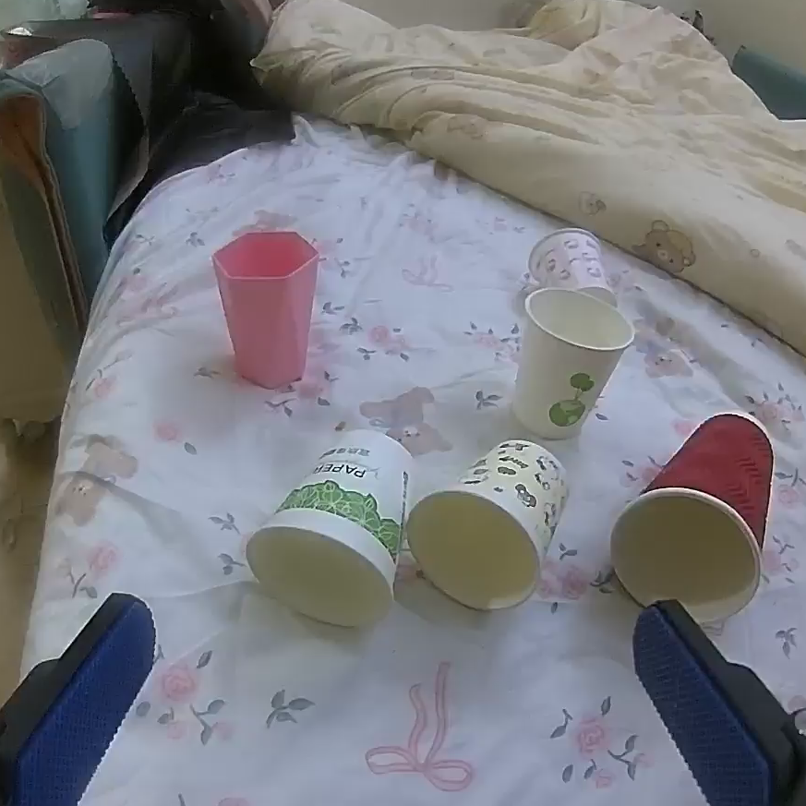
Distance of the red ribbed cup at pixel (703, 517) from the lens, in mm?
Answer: 241 mm
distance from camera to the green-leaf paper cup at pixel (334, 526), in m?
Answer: 0.236 m
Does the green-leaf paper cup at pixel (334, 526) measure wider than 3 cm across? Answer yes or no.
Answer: Yes
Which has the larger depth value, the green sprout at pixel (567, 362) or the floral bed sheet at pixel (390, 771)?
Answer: The green sprout
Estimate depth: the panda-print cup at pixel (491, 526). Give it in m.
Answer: 0.249 m
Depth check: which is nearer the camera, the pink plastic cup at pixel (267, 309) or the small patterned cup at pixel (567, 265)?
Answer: The pink plastic cup
